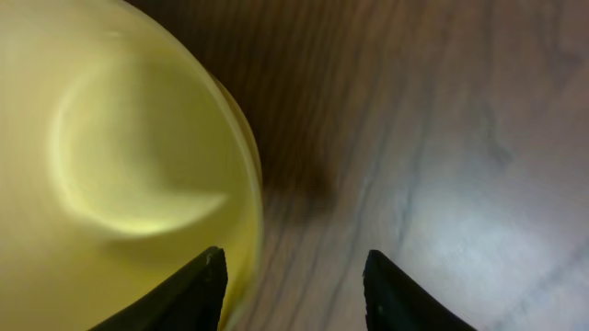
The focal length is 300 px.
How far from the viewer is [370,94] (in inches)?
4.23

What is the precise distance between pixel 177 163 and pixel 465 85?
0.113 metres

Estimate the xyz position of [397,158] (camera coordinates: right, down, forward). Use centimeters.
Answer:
(3.9, -0.2, 11.1)

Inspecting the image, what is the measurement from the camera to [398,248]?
0.120 m

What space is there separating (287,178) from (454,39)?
0.076m

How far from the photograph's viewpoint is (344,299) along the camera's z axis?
5.07 inches

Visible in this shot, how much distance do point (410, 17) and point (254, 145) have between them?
72 mm

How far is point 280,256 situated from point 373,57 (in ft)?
0.288

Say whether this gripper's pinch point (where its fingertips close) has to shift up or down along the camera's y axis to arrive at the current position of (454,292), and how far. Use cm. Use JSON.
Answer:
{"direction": "down", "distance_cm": 1.8}

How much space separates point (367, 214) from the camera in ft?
0.388

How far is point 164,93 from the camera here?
118mm

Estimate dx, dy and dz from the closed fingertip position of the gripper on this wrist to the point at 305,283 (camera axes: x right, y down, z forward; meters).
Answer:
(0.006, 0.017, 0.035)

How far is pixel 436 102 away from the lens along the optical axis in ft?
0.343

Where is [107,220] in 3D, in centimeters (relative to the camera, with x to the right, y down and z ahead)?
(-8.5, 2.6, 13.6)

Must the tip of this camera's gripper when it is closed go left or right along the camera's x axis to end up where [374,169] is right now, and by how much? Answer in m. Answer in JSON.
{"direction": "right", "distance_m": 0.032}

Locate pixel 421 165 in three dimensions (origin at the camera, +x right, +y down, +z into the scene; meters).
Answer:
(0.048, 0.000, 0.111)

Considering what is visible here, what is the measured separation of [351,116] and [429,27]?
39 mm

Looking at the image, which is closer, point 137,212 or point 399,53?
point 399,53

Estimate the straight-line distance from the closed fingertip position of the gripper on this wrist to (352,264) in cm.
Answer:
4.0

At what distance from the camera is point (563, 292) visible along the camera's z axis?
0.373ft

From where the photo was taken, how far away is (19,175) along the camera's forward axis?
129mm

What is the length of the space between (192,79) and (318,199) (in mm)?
68

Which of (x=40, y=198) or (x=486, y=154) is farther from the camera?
(x=40, y=198)

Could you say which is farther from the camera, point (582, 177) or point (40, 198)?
point (40, 198)

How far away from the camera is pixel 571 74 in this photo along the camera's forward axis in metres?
0.097
